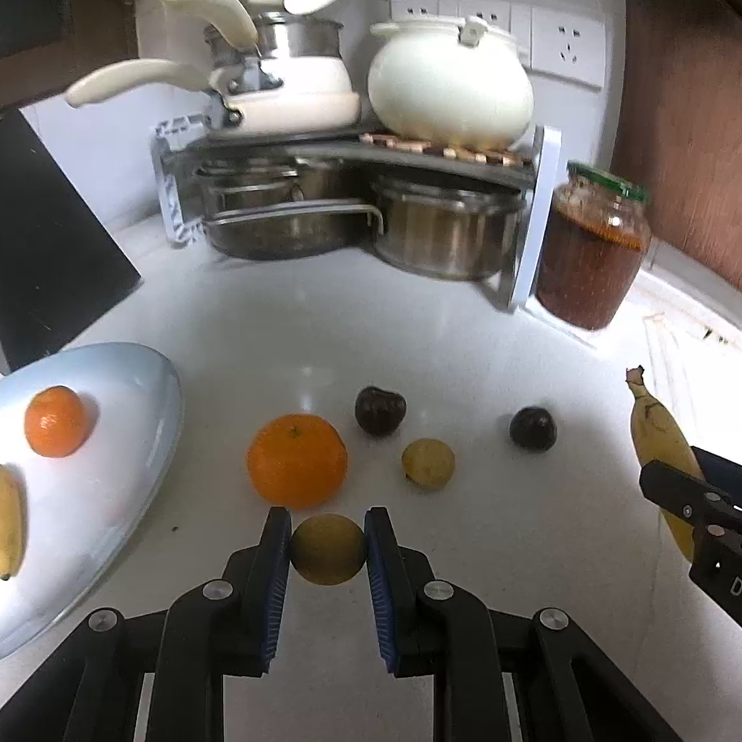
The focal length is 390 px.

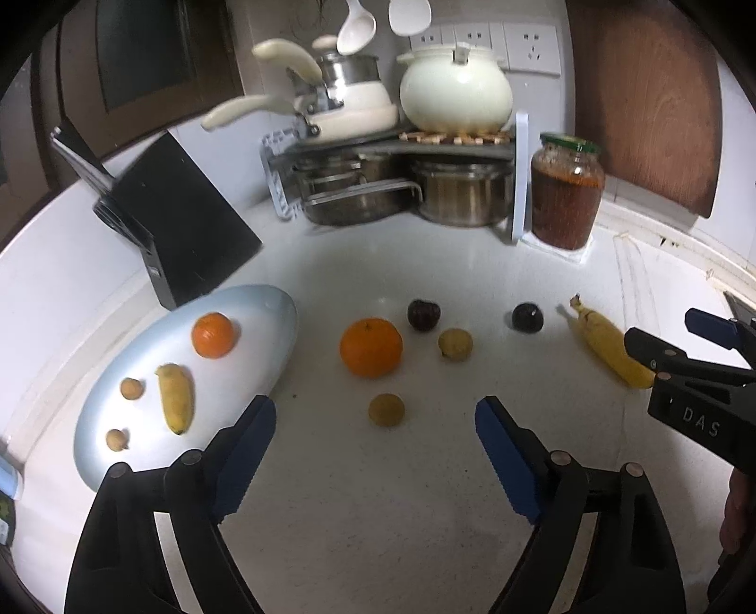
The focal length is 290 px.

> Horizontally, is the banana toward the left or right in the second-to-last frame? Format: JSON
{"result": "right"}
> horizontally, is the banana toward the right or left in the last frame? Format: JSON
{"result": "left"}
